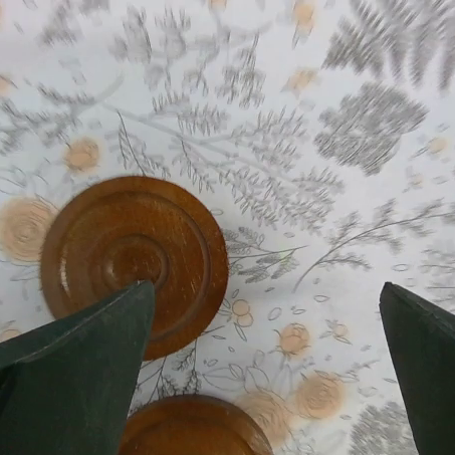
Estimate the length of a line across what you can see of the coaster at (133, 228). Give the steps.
Real size ≈ 10.8 cm
Opposite edges: (53, 222), (221, 300)
Size in pixels = √((221 − 53)² + (300 − 222)²) = 185 px
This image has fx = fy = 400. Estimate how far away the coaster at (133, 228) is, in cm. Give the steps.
Depth = focal length × real size ÷ size in pixels = 400 × 10.8 ÷ 185 = 23.4 cm
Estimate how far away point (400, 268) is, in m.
0.252
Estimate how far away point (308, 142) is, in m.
0.251
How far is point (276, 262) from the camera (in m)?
0.247
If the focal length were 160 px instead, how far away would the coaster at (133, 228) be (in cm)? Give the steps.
Depth = focal length × real size ÷ size in pixels = 160 × 10.8 ÷ 185 = 9.3 cm
